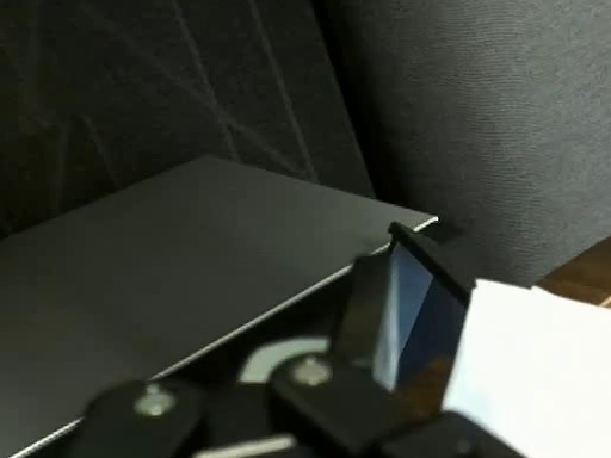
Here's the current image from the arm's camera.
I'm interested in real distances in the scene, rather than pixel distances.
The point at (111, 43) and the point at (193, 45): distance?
10.3 cm
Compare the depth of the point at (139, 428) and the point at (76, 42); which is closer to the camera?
the point at (139, 428)
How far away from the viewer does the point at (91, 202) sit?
115.2 cm
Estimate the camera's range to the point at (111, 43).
112.7 cm
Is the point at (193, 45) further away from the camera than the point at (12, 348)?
yes
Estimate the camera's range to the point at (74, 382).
70.8 cm
